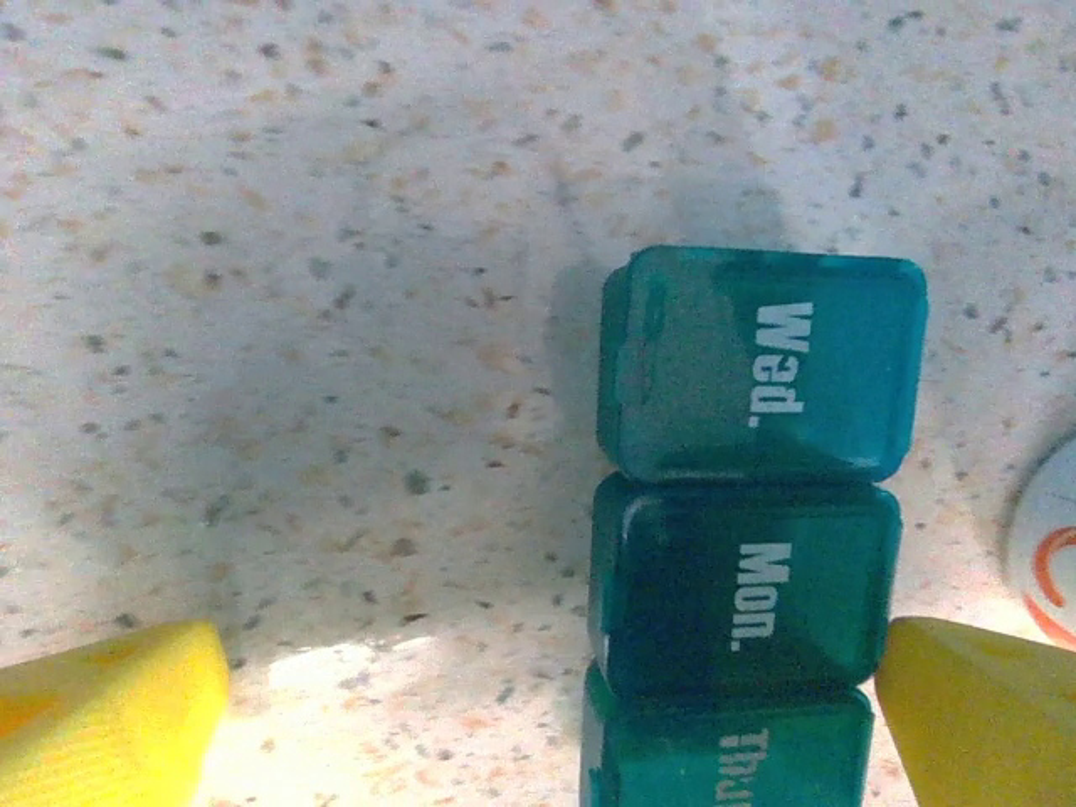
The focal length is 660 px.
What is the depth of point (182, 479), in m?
0.09
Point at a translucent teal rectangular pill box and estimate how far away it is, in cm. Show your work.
Position in the image: (760, 365)
Endpoints: (756, 478), (766, 251)
Size in the image = √((766 - 756)² + (478 - 251)²) = 227 px
Actual size ≈ 2.8 cm
Depth = focal length · actual size / size in the image = 660 · 2.8 / 227 = 8.1 cm
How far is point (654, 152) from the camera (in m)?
0.10
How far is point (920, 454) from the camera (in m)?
0.11
